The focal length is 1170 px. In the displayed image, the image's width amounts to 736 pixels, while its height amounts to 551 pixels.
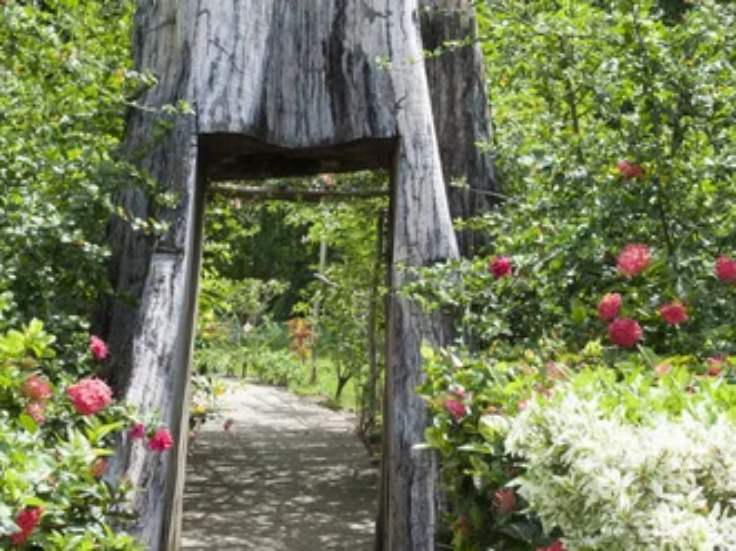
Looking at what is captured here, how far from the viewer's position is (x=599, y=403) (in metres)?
3.17

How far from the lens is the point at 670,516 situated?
2290 mm

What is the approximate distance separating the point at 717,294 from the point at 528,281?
73cm

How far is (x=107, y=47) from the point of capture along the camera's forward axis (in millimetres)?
6771

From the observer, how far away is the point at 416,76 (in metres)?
5.46

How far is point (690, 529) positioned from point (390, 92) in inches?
138

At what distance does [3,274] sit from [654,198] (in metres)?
2.81

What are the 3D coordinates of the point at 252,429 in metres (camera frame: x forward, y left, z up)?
(12.34, 1.22, -1.63)

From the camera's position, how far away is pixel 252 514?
8.21 metres

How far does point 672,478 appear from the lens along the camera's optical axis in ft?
8.22

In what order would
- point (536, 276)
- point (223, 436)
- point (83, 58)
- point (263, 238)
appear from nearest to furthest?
point (536, 276)
point (83, 58)
point (223, 436)
point (263, 238)

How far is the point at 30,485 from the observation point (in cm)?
281

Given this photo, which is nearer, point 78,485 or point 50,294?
point 78,485

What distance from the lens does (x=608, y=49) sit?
17.4ft

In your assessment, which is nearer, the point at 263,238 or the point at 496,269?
the point at 496,269

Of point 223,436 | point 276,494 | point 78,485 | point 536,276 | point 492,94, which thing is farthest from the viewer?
point 223,436

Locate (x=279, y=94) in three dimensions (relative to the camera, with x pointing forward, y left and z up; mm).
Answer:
(5471, 415, 844)

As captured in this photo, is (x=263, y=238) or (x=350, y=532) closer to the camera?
(x=350, y=532)

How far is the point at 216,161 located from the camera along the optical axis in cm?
589

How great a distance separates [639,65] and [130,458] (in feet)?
8.70

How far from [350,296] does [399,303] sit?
554 cm

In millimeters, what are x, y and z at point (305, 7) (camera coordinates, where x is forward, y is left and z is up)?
(5570, 296, 1266)

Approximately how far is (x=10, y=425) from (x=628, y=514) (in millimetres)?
2022
